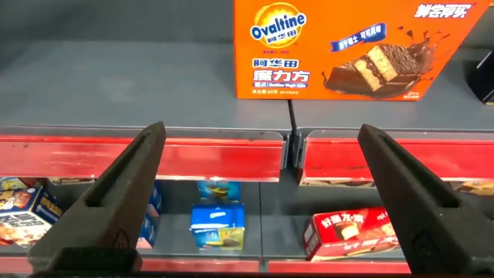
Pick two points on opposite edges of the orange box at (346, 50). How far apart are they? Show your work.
Actual span ~ 17.5 cm
Endpoints: (234, 50), (456, 50)
Span in pixels = 456 - 234 = 222 px
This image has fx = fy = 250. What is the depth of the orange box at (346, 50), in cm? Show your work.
Distance = focal length * actual span / span in pixels = 250 * 17.5 / 222 = 19.7 cm
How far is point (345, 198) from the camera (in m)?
0.62
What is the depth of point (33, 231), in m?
0.49
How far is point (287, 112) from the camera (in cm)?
23.1
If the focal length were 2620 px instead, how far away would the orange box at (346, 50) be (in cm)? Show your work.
Distance = focal length * actual span / span in pixels = 2620 * 17.5 / 222 = 206.5 cm
